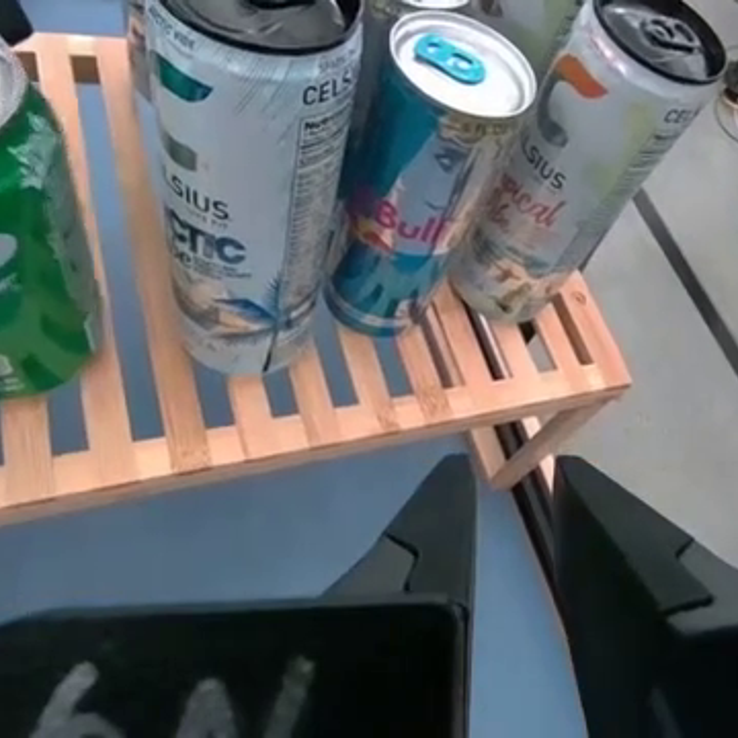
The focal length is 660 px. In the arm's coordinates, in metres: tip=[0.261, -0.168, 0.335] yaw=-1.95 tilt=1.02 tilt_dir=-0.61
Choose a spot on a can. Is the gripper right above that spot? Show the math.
Can: at (630, 85)
Where the gripper would land: (329, 675)
Error right in the image: about 0.052 m
Error up in the image: about 0.163 m
Image right, in the arm's axes = (cos(yaw), sin(yaw)) = (cos(-1.95), sin(-1.95)) = (-0.370, -0.929)
Image up, in the arm's axes = (-sin(yaw), cos(yaw)) = (0.929, -0.370)
Move = error right * image right + error up * image up = 0.052 * (-0.370, -0.929) + 0.163 * (0.929, -0.370) = (0.132, -0.109) m
Goal = tip + move = (0.261, -0.168) + (0.132, -0.109) = (0.393, -0.277) m
Length of the move = sqrt(0.132^2 + (-0.109)^2) = 0.171 m
Lined up (within 0.02 m)? 0.171 >= 0.02, so no
